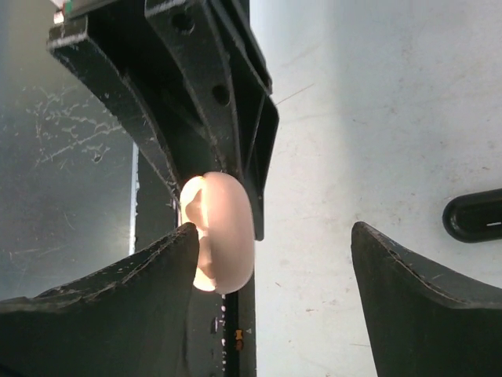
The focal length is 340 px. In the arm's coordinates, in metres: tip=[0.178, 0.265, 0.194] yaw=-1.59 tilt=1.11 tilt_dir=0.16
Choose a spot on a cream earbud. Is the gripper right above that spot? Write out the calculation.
Cream earbud: pixel (215, 207)
Spot straight below the gripper: (342, 243)
Error right in the image ≈ -0.025 m
Error up in the image ≈ 0.010 m
Image right, in the arm's axes = (cos(yaw), sin(yaw)) = (cos(-1.59), sin(-1.59)) = (-0.019, -1.000)
Image up, in the arm's axes = (-sin(yaw), cos(yaw)) = (1.000, -0.019)
Move = error right × image right + error up × image up = -0.025 × (-0.019, -1.000) + 0.010 × (1.000, -0.019) = (0.010, 0.025) m
New position = tip + move = (0.178, 0.265) + (0.010, 0.025) = (0.188, 0.290) m
Distance to move = √(0.010² + 0.025²) = 0.027 m
Lined up (within 0.02 m)? 0.027 ≥ 0.02, so no
